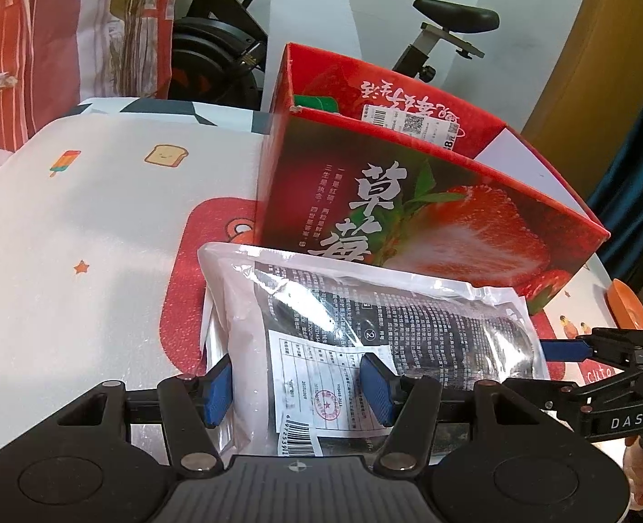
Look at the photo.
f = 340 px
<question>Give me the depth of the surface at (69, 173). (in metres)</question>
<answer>Roughly 0.259 metres from the viewpoint.</answer>
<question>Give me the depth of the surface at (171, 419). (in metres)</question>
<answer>Roughly 0.072 metres from the viewpoint.</answer>
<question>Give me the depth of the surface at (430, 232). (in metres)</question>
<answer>Roughly 0.219 metres from the viewpoint.</answer>
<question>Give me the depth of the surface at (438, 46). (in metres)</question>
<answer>Roughly 1.009 metres from the viewpoint.</answer>
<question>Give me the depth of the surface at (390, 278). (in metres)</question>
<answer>Roughly 0.203 metres from the viewpoint.</answer>
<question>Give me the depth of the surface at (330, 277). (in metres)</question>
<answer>Roughly 0.181 metres from the viewpoint.</answer>
